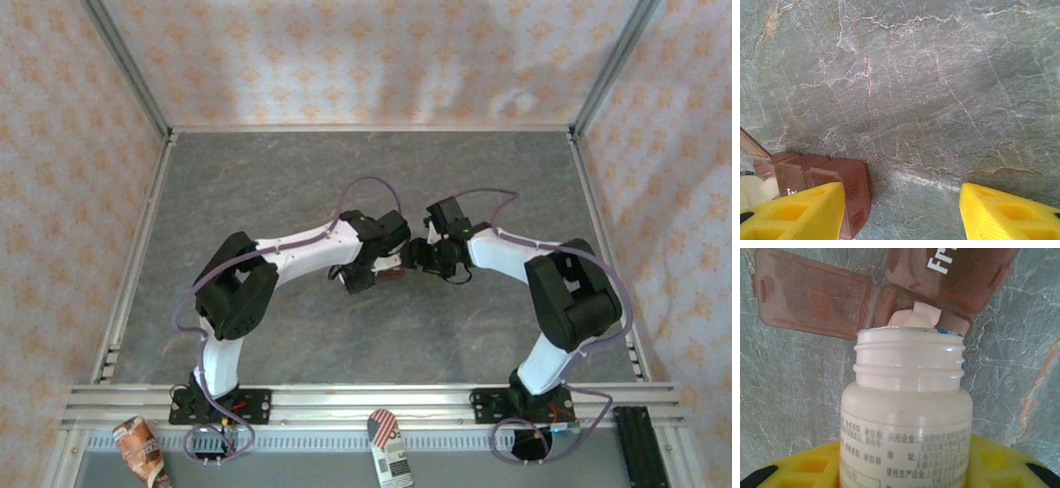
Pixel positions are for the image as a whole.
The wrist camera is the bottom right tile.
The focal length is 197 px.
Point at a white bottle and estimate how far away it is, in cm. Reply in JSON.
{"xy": [907, 413], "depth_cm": 5.2}
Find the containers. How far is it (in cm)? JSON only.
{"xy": [890, 305], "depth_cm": 7.9}
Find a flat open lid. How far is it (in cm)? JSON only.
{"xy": [815, 298], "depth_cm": 7.4}
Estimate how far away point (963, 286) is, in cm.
6.7
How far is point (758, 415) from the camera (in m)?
0.181
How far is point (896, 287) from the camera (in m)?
0.073
